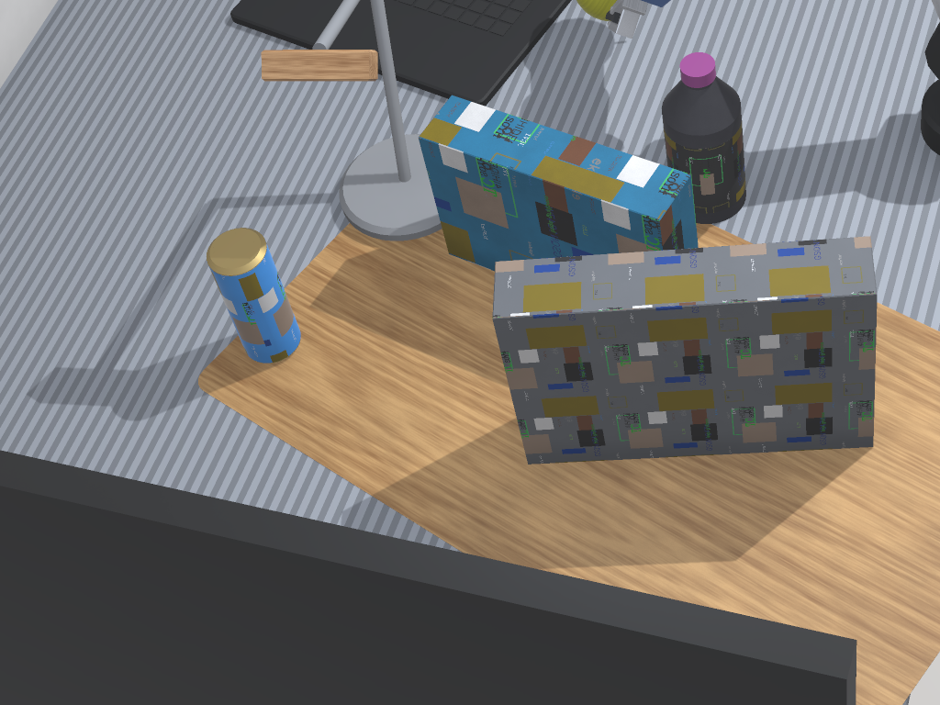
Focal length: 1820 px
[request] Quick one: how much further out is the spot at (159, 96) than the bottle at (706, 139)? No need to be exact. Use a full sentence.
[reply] The range offset of the spot at (159, 96) beyond the bottle at (706, 139) is 0.3 m.
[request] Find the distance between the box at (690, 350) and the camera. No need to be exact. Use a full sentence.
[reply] Looking through the camera, the box at (690, 350) is about 1.4 m away.
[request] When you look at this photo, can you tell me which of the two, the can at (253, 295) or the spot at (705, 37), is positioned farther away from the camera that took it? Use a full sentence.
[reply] Of the can at (253, 295) and the spot at (705, 37), the one farther from the camera is the spot at (705, 37).
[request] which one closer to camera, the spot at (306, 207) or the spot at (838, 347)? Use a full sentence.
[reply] Between the spot at (306, 207) and the spot at (838, 347), the one closer to the camera is the spot at (838, 347).
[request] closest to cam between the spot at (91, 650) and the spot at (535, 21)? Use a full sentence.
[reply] Between the spot at (91, 650) and the spot at (535, 21), the one closer to the camera is the spot at (91, 650).
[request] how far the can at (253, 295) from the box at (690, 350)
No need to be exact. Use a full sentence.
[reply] A string stretched from the can at (253, 295) to the box at (690, 350) would measure 0.4 m.
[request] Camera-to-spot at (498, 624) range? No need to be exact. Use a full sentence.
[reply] Seen from the camera, the spot at (498, 624) lies at a depth of 0.9 m.
